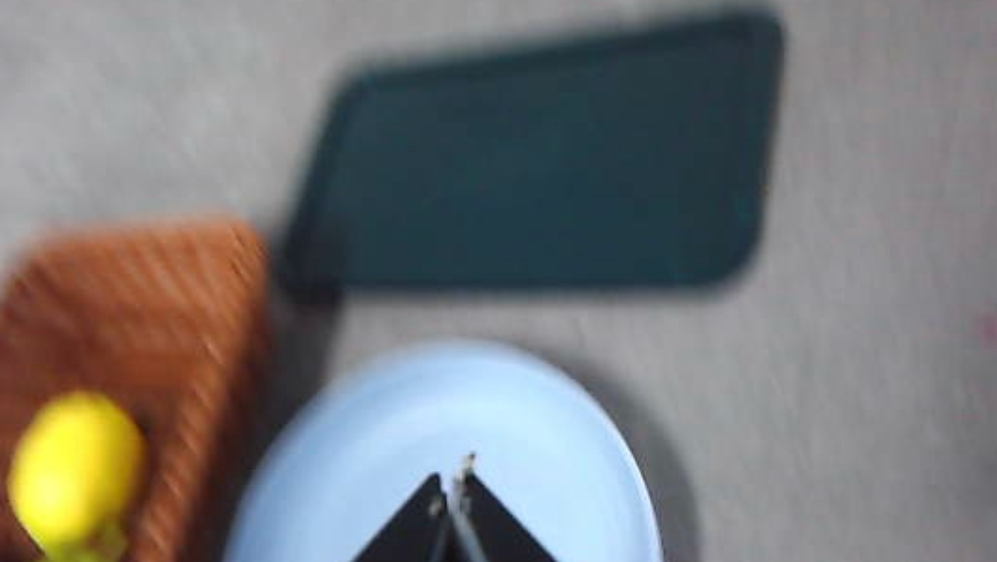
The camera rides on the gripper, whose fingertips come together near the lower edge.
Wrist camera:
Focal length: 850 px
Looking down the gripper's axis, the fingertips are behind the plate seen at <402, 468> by 0.247m.
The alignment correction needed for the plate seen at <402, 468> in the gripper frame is 0.024m to the left and 0.134m down.
